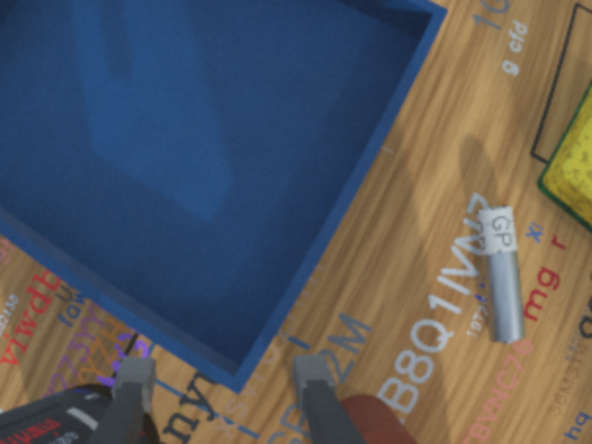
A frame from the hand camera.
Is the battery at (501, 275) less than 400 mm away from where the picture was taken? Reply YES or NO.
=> YES
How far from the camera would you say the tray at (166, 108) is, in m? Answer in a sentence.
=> Measured from the camera, the tray at (166, 108) is 0.212 m away.
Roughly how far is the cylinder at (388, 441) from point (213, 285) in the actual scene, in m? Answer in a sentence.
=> The actual distance between the cylinder at (388, 441) and point (213, 285) is close to 0.090 m.
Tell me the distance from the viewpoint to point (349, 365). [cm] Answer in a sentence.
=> Seen from the camera, point (349, 365) lies at a depth of 20.2 cm.
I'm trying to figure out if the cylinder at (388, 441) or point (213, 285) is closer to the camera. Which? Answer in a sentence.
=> In the comparison between the cylinder at (388, 441) and point (213, 285), the closer to the camera is the cylinder at (388, 441).
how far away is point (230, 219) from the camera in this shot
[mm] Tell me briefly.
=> Measured from the camera, point (230, 219) is 206 mm away.
